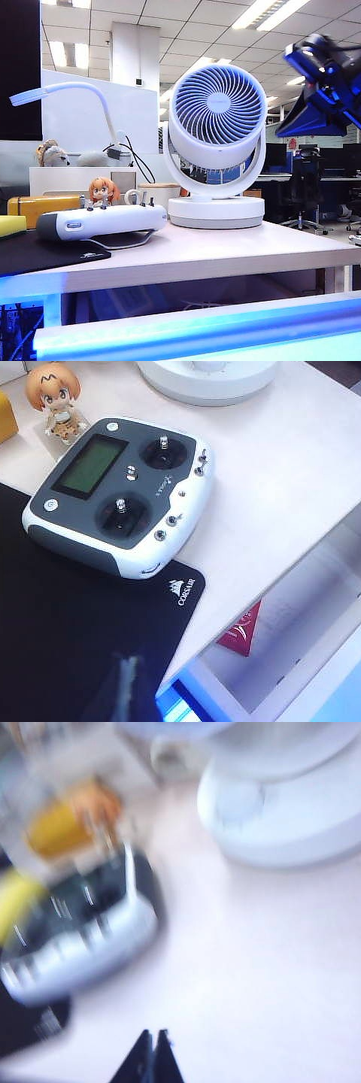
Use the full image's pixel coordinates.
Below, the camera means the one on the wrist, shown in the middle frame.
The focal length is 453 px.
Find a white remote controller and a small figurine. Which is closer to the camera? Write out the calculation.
White remote controller: pixel (118, 493), depth: about 43.4 cm
Small figurine: pixel (57, 396), depth: about 47.8 cm
Depths: 43.4 < 47.8
Closer to the camera: white remote controller
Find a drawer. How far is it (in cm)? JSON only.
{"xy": [342, 587], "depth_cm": 62.3}
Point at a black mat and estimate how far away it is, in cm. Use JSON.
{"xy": [32, 643], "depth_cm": 39.5}
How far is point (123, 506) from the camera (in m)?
0.42
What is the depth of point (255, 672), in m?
0.55
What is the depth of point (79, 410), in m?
0.57
